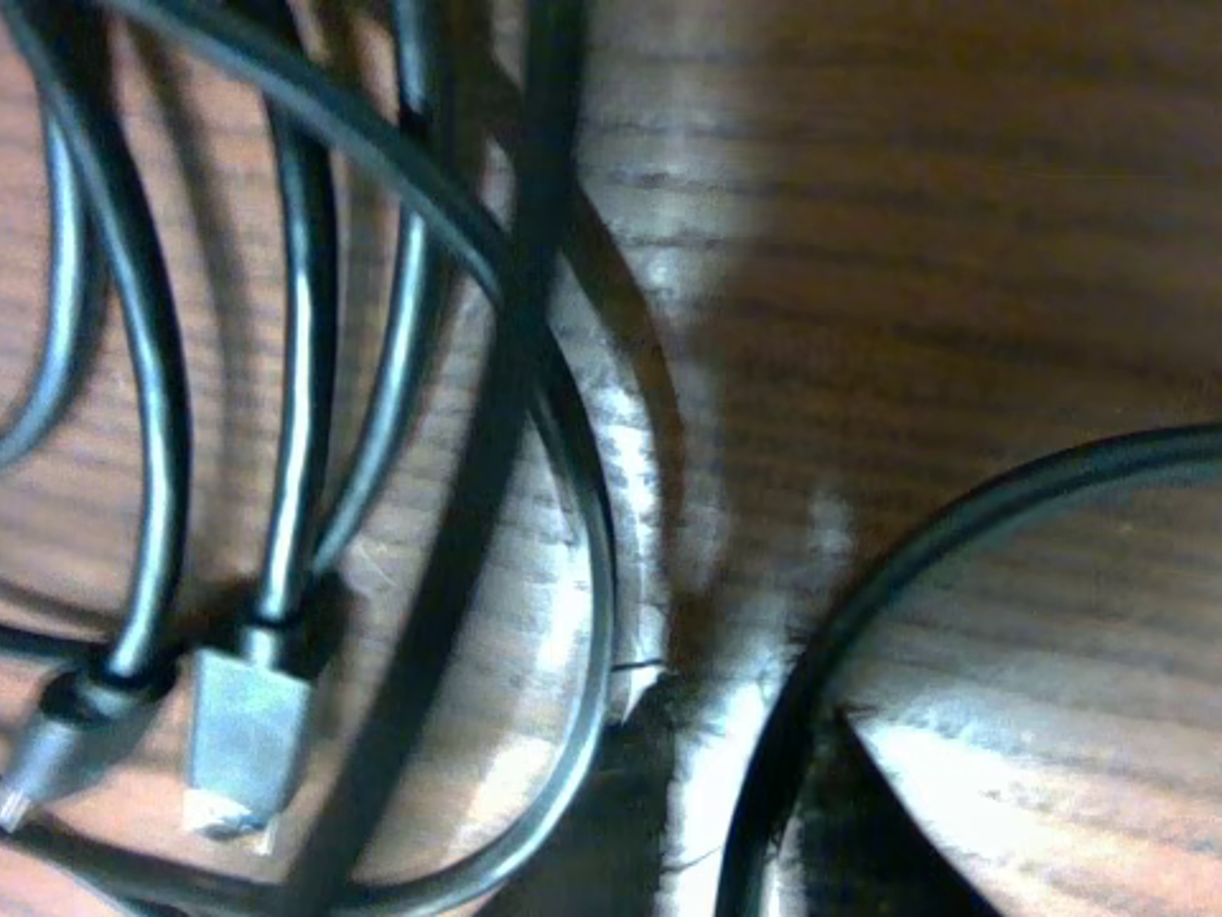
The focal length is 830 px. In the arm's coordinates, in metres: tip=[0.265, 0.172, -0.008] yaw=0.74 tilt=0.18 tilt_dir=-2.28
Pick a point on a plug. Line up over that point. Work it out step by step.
Plug: at (90, 724)
Spot straight below the gripper: (723, 729)
Error right in the picture ≈ -0.078 m
Error up in the picture ≈ -0.003 m
Picture right, in the arm's axes = (cos(yaw), sin(yaw)) = (cos(0.74), sin(0.74)) = (0.738, 0.674)
Picture up, in the arm's axes = (-sin(yaw), cos(yaw)) = (-0.674, 0.738)
Move = error right × picture right + error up × picture up = -0.078 × (0.738, 0.674) + (-0.003) × (-0.674, 0.738) = (-0.056, -0.055) m
Target = tip + move = (0.265, 0.172) + (-0.056, -0.055) = (0.209, 0.117) m
Length of the move = √((-0.056)² + (-0.055)²) = 0.078 m
Lined up to begin with (within 0.02 m)? 0.078 ≥ 0.02, so no
